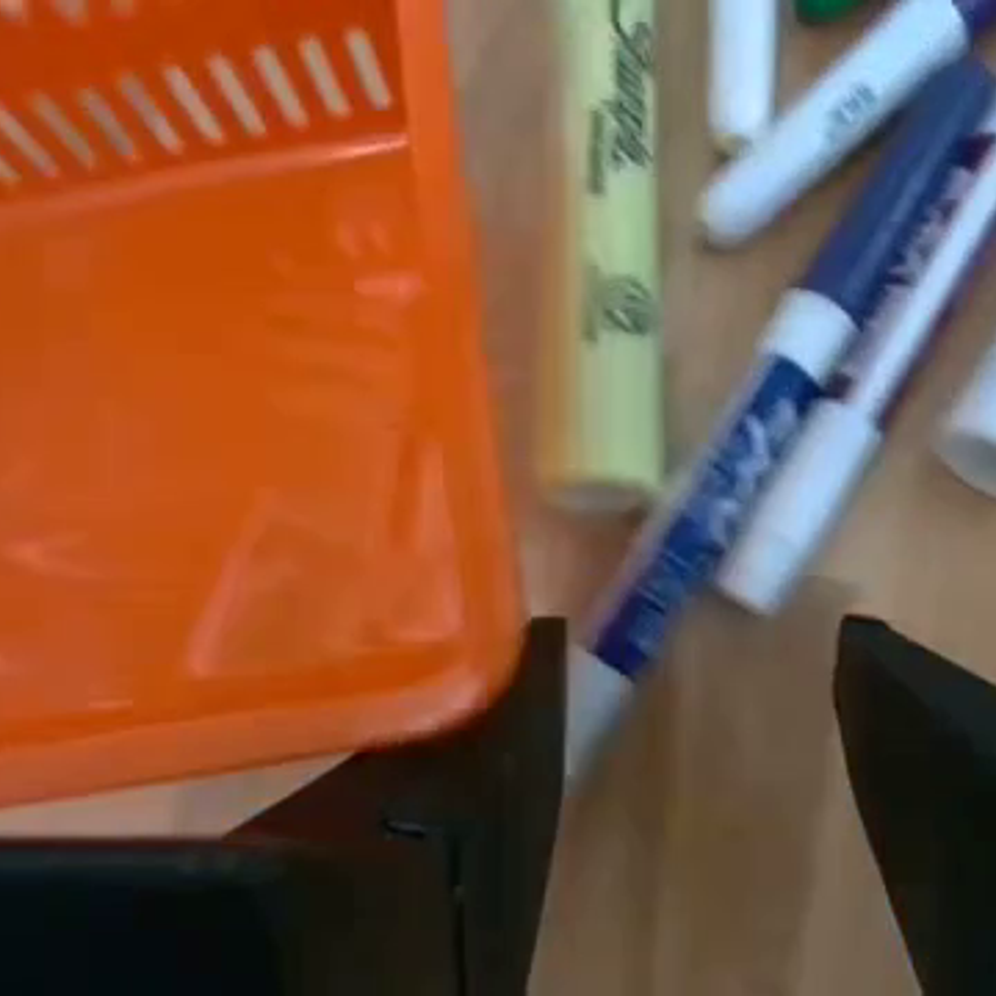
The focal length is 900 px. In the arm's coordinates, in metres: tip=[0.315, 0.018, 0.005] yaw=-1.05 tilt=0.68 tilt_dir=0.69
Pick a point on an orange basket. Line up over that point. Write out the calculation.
Orange basket: at (98, 416)
Where the gripper would land: (714, 679)
Gap right in the picture: about -0.095 m
Gap up in the picture: about 0.041 m
Picture right, in the arm's axes = (cos(yaw), sin(yaw)) = (cos(-1.05), sin(-1.05)) = (0.498, -0.867)
Picture up, in the arm's axes = (-sin(yaw), cos(yaw)) = (0.867, 0.498)
Move = gap right * picture right + gap up * picture up = -0.095 * (0.498, -0.867) + 0.041 * (0.867, 0.498) = (-0.012, 0.103) m
New position = tip + move = (0.315, 0.018) + (-0.012, 0.103) = (0.303, 0.121) m
Distance to move = sqrt((-0.012)^2 + 0.103^2) = 0.104 m
Lined up to begin with (within 0.02 m)? 0.104 >= 0.02, so no
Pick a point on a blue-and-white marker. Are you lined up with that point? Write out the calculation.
Blue-and-white marker: at (701, 527)
Where the gripper would land: (714, 679)
Gap right in the picture: about -0.001 m
Gap up in the picture: about 0.019 m
Picture right, in the arm's axes = (cos(yaw), sin(yaw)) = (cos(-1.05), sin(-1.05)) = (0.498, -0.867)
Picture up, in the arm's axes = (-sin(yaw), cos(yaw)) = (0.867, 0.498)
Move = gap right * picture right + gap up * picture up = -0.001 * (0.498, -0.867) + 0.019 * (0.867, 0.498) = (0.016, 0.010) m
New position = tip + move = (0.315, 0.018) + (0.016, 0.010) = (0.331, 0.028) m
Distance to move = sqrt(0.016^2 + 0.010^2) = 0.019 m
Lined up (within 0.02 m)? 0.019 < 0.02, so yes
